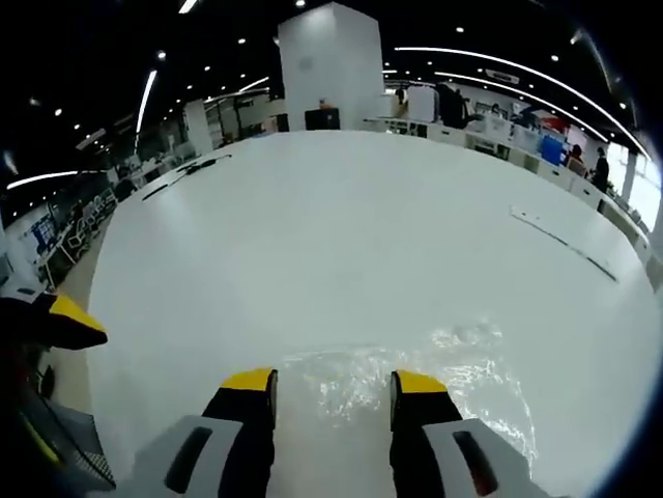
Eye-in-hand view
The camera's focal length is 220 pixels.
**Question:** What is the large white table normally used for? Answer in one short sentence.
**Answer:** It is normally used as a flat surface for putting things on or working at.

**Question:** Give me the direct distance from the spot at pixel (x=445, y=353) to the white table near (x=342, y=229). (in mm) Reply in plain English.
**Answer:** distance from the spot at pixel (x=445, y=353) to the white table near (x=342, y=229) is roughly 173 mm

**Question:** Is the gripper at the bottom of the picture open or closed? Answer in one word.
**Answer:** Open

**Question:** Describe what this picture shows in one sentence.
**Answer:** A gripper with yellow-tipped fingers is over a large white table with a clear, shiny plastic-looking item on it, in a big room with a dark ceiling and bright strip lights.

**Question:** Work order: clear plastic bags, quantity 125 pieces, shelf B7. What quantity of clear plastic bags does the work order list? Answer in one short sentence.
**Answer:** The work order lists 125 pieces.

**Question:** Is the distance from the camera to the white table near (x=342, y=229) greater than the distance to the spot at pixel (x=445, y=353)? True or false?
**Answer:** True

**Question:** How far from the camera would you say the spot at pixel (x=265, y=111) is, in mm? Reply in plain English.
**Answer:** The spot at pixel (x=265, y=111) is at a depth of 4360 mm.

